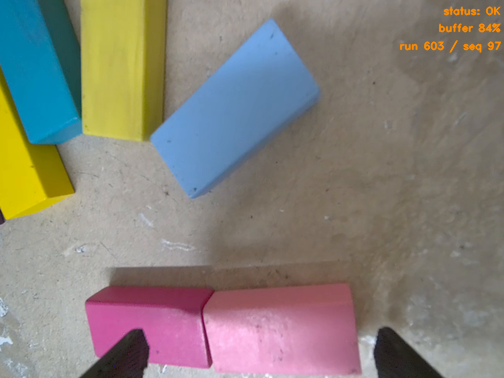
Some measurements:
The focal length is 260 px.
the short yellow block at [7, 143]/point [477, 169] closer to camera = point [477, 169]
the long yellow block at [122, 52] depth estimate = 4.0 inches
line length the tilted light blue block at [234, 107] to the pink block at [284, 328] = 3.2 inches
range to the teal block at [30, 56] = 4.3 inches
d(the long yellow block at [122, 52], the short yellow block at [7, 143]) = 2.7 inches
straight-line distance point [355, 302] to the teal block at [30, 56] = 6.5 inches
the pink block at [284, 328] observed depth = 3.9 inches
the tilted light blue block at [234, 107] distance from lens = 3.7 inches
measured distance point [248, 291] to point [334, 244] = 1.6 inches
